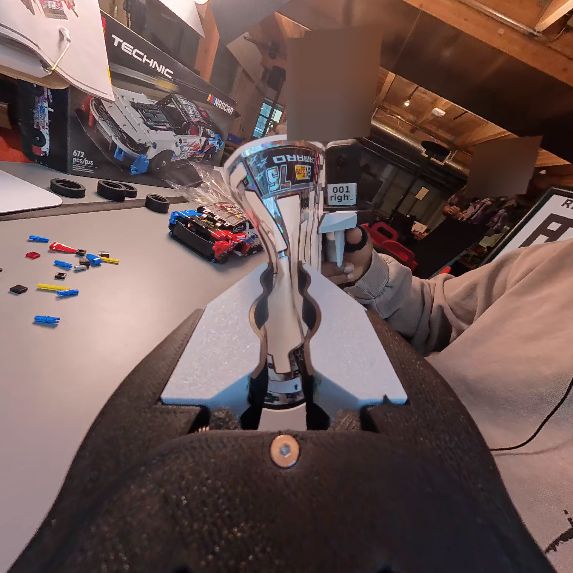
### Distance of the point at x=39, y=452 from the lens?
around 13.9 centimetres

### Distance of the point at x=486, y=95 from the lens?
around 310.9 centimetres

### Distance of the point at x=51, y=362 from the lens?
around 18.1 centimetres

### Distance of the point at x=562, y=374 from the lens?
around 20.3 centimetres

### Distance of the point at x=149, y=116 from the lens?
around 50.7 centimetres

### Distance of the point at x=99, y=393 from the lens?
around 17.8 centimetres

